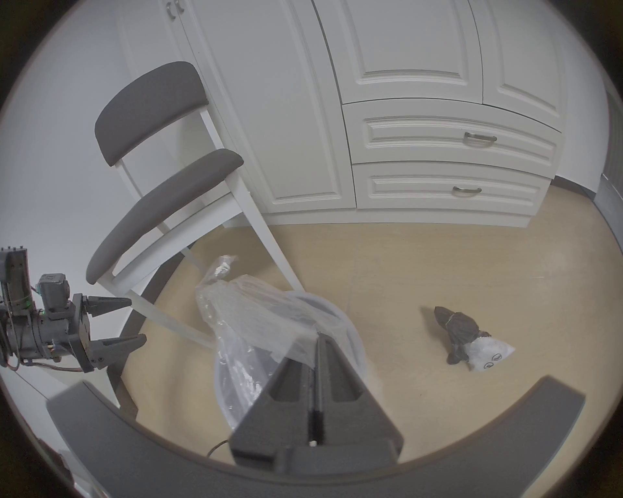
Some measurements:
closest between point (242, 107) and point (217, 164):
point (217, 164)
depth to point (221, 171) (inches):
8.1
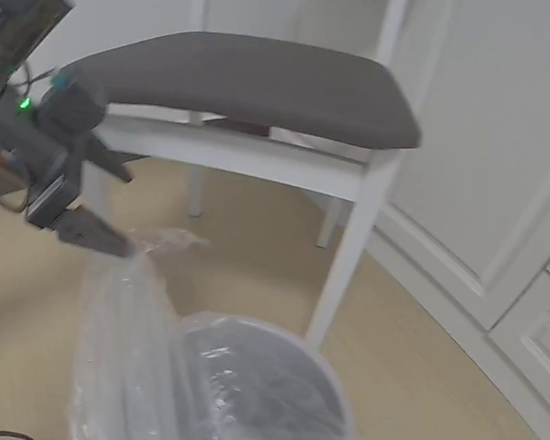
closest between point (334, 408) and point (126, 32):
point (334, 408)
depth to point (353, 44) (inches):
30.0
